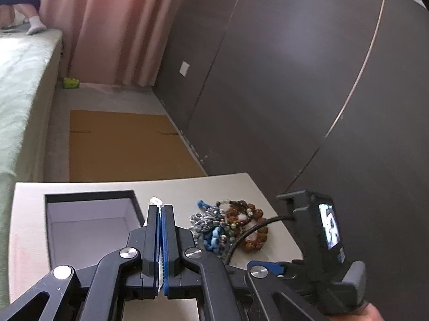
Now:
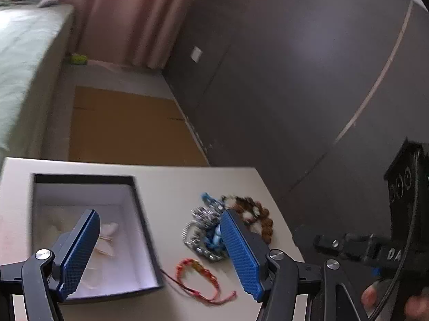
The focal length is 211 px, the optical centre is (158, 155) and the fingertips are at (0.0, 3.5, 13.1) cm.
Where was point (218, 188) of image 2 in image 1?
[212, 195]
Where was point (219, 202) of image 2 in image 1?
[214, 208]
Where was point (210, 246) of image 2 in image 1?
[209, 248]
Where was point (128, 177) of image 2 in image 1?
[129, 192]
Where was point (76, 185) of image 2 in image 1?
[83, 202]
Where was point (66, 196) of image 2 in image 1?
[74, 213]
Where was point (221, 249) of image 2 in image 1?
[219, 249]
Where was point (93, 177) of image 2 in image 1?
[98, 194]
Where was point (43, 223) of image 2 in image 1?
[56, 238]
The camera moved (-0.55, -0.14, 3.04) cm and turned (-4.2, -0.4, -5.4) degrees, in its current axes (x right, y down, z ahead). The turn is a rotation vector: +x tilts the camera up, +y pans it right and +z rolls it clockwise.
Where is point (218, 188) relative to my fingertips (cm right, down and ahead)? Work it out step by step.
In image 1: (212, 195)
Lens distortion: small
Corrected for the turn = (212, 195) rotated by (4.2, 0.4, 5.4) degrees = (210, 184)
Shift in x = 210 − 218 = -8 px, too small to triangulate
Estimated depth ≈ 33.0 cm
Right of the camera ≈ 9.7 cm
Down from the camera ≈ 5.4 cm
From the fingertips = (right, down, depth) − fingertips = (9.7, 5.4, 33.0) − (0.0, 3.5, 13.1) = (9.7, 1.9, 19.9) cm
Would the fingertips close on that exact spot? no
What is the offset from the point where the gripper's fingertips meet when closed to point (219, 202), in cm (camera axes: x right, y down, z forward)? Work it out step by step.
In image 1: (214, 208)
Lens distortion: small
Corrected for the turn = (214, 208) rotated by (4.2, 0.4, 5.4) degrees = (210, 197)
Shift in x = 210 − 219 = -9 px, too small to triangulate
Estimated depth ≈ 28.6 cm
Right of the camera ≈ 8.6 cm
Down from the camera ≈ 6.7 cm
From the fingertips = (right, down, depth) − fingertips = (8.6, 6.7, 28.6) − (0.0, 3.5, 13.1) = (8.6, 3.2, 15.5) cm
Would the fingertips close on that exact spot? no
